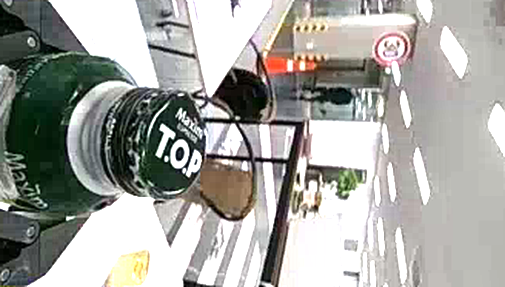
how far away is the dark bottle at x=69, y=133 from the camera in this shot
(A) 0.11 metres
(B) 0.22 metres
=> A
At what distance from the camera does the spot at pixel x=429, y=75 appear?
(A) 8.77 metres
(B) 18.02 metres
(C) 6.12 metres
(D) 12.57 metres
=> C
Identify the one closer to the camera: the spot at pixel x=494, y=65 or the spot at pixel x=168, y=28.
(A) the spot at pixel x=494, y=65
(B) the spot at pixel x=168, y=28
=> B
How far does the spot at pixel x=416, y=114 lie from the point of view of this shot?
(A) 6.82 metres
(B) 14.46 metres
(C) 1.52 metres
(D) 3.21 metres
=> A
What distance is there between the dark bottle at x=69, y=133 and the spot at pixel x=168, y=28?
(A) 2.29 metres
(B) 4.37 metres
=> A
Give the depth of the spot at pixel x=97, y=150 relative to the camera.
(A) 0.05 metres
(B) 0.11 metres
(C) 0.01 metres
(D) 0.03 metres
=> B
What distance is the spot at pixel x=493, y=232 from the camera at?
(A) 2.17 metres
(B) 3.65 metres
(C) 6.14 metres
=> B
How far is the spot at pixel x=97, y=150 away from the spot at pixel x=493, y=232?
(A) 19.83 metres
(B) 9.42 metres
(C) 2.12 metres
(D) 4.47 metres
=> D
